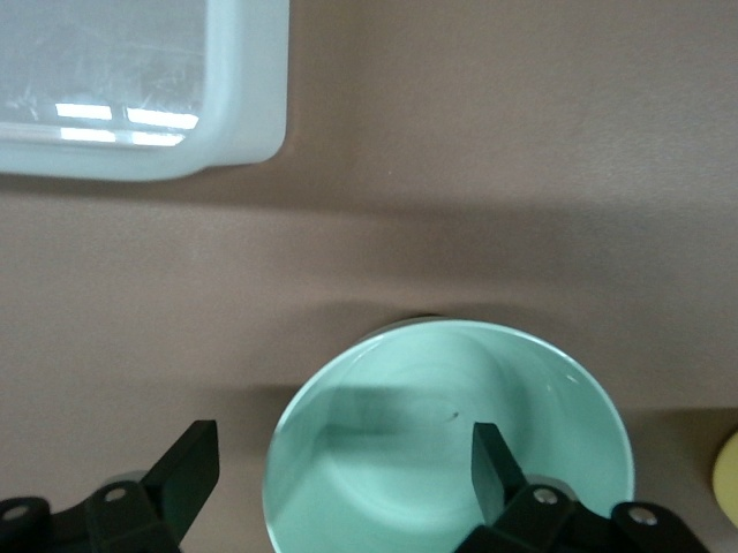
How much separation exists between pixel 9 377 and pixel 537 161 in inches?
8.40

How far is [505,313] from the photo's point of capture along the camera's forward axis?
0.558ft

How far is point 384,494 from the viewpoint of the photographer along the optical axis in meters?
0.18

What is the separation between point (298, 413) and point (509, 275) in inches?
3.57

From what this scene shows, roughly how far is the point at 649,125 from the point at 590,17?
4.3 centimetres

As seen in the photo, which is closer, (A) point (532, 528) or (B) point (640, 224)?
(A) point (532, 528)

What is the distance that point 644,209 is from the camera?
16.3 centimetres

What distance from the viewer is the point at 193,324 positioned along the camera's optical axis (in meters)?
0.17

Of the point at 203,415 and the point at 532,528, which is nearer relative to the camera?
the point at 532,528

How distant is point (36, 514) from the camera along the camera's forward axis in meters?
0.10

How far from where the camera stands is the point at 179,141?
0.511 feet

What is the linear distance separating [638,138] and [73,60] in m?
0.20

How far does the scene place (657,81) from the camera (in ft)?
0.51

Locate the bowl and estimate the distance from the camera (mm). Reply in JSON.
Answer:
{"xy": [392, 451], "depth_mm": 179}

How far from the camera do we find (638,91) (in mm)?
156

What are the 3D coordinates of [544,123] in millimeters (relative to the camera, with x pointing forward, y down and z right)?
(157, -56, 61)

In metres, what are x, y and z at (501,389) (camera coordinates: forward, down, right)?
(0.174, 0.042, 0.050)

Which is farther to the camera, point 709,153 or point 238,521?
point 238,521
